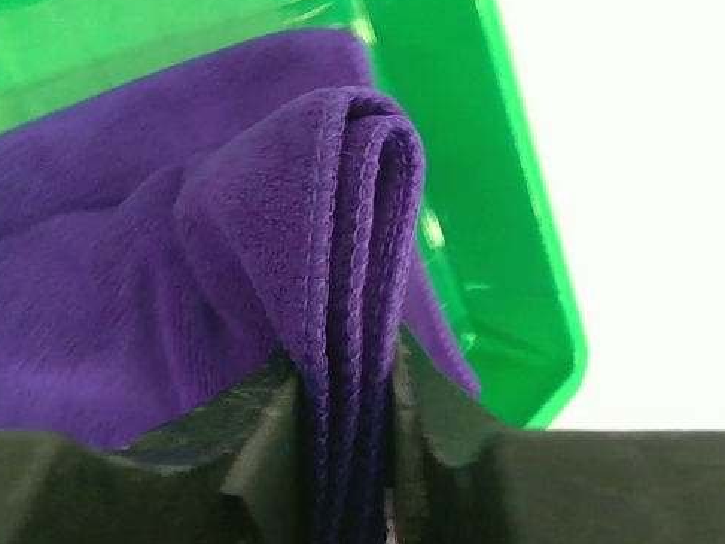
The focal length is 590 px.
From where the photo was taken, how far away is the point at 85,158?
0.154m

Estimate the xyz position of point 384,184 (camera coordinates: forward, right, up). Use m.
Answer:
(0.120, 0.005, 0.018)

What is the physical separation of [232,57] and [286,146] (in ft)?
0.241

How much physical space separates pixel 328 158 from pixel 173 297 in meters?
0.066

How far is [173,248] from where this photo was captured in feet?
0.506

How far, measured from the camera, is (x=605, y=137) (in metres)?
0.350

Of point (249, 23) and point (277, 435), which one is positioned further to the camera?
point (249, 23)

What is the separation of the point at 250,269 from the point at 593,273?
1.016 feet

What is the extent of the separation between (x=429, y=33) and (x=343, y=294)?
0.160m

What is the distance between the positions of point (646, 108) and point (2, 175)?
1.075ft

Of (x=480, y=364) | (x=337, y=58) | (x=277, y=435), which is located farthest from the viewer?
(x=480, y=364)

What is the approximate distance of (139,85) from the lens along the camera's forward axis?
0.541ft

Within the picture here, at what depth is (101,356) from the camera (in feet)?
0.503

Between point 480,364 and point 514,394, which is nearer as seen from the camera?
point 514,394

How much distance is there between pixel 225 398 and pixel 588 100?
0.322 m

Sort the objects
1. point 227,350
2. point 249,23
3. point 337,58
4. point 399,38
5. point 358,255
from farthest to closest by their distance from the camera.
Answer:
point 399,38 > point 249,23 > point 337,58 > point 227,350 > point 358,255

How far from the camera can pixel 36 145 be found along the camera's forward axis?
0.147 meters

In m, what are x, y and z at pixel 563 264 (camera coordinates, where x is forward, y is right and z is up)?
(0.256, 0.088, 0.003)

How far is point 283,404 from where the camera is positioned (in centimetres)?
9.2

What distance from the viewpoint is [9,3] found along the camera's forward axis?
17.4 cm

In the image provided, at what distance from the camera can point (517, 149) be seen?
23.3 centimetres

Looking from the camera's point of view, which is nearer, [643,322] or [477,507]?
[477,507]

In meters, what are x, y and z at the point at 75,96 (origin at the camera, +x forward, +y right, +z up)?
(0.187, -0.092, 0.056)
